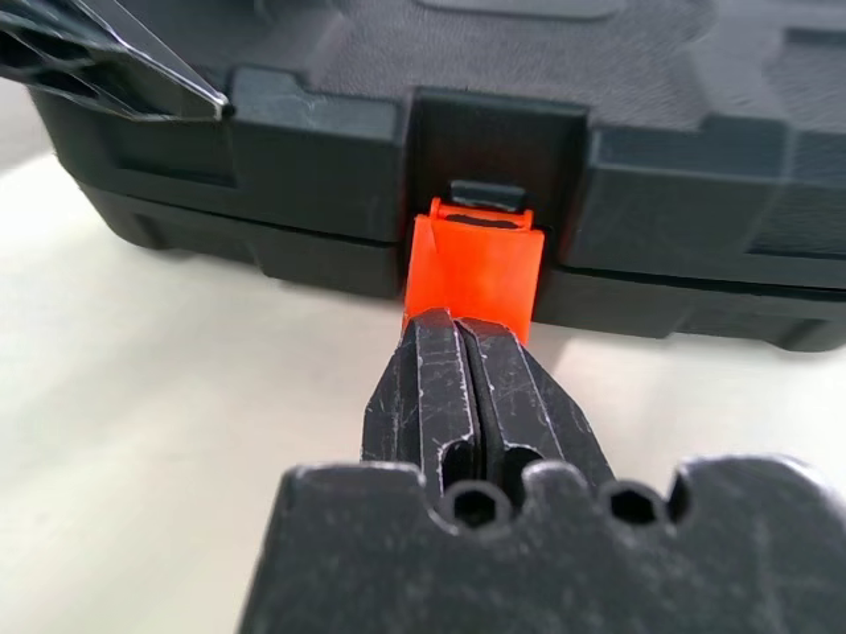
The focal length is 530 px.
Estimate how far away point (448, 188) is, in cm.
11.9
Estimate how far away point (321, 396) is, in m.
0.13
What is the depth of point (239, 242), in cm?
14.1
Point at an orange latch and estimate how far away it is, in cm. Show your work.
Position in the image: (471, 268)
Endpoints: (412, 261), (536, 278)
Apparent span = sqrt((536 - 412)**2 + (278 - 261)**2) = 125 px
Physical span ~ 2.5 cm
Distance = focal length * physical span / apparent span = 530 * 2.5 / 125 = 10.6 cm
